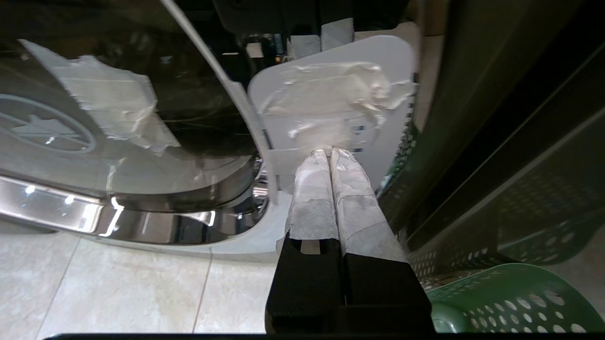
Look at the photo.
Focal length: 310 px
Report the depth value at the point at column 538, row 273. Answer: 0.374 m
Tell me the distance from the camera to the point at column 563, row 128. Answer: 0.198 m
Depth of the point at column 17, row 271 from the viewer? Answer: 0.722 m
